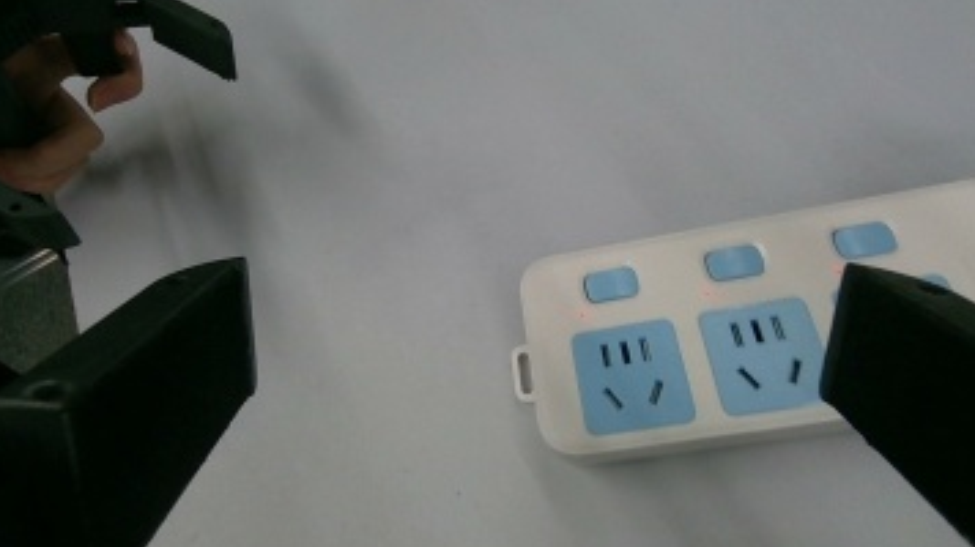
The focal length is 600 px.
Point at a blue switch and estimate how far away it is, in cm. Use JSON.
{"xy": [612, 285], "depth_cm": 20.7}
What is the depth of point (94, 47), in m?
0.256
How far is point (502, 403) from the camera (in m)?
0.227
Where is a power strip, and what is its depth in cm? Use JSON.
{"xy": [666, 362], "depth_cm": 19.0}
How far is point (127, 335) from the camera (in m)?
0.069
